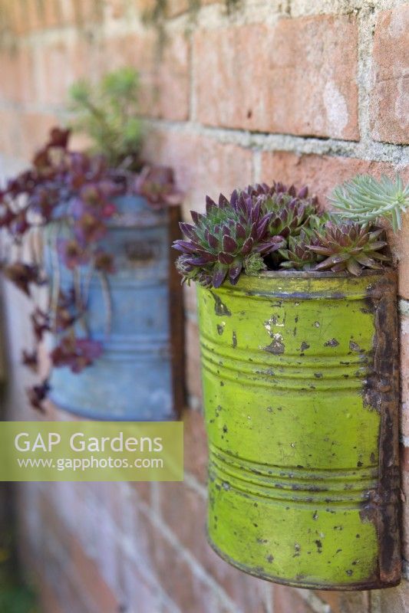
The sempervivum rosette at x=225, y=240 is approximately 61 millimetres in width.
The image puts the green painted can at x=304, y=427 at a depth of 666 millimetres.
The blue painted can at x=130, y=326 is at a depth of 932 millimetres.
